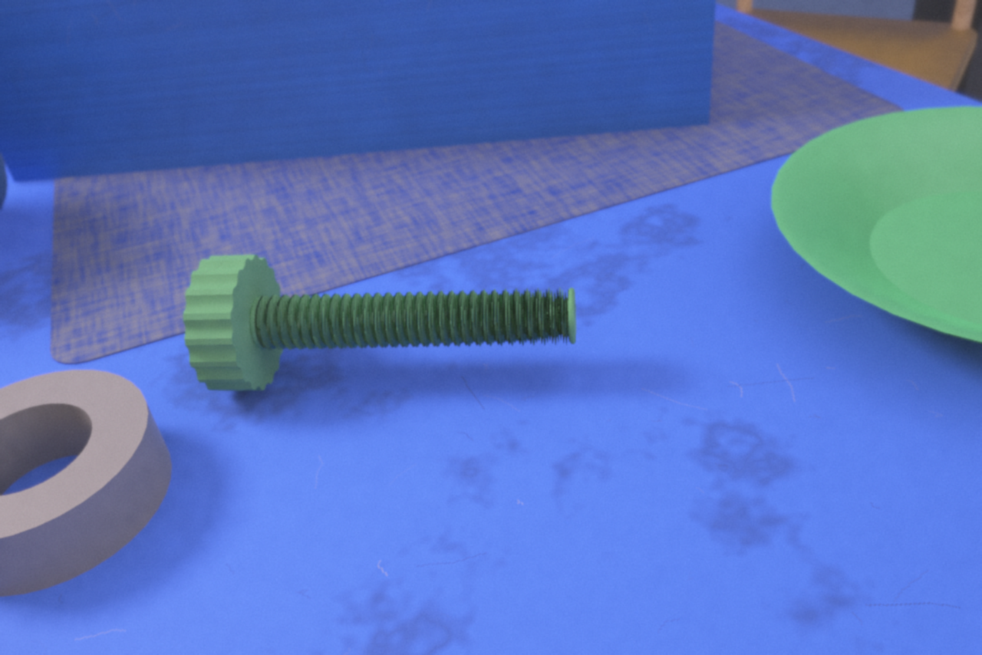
Operator: Of the two, the bolt seen at x=261, y=324 and the spot at x=2, y=546, which is closest to the camera? Answer in JSON.
Robot: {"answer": "spot at x=2, y=546"}
Operator: Of the two, the spot at x=884, y=205 and the spot at x=362, y=113, which is closest to the camera? Answer in JSON.
Robot: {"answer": "spot at x=884, y=205"}
Operator: Of the two, the spot at x=124, y=13 and the spot at x=789, y=339, which is closest to the camera? Answer in JSON.
Robot: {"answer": "spot at x=789, y=339"}
Operator: Of the two, the spot at x=920, y=652 and the spot at x=748, y=211, which is closest to the camera? Answer in JSON.
Robot: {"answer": "spot at x=920, y=652"}
Operator: How much distance lies between the spot at x=124, y=13 and the bolt seen at x=261, y=324, point to point in centimetres? Answer in JSON.
Robot: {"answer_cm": 17.3}
Operator: distance from the spot at x=789, y=339 to the spot at x=920, y=652 in centimetres? Answer in JSON.
Robot: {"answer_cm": 9.9}
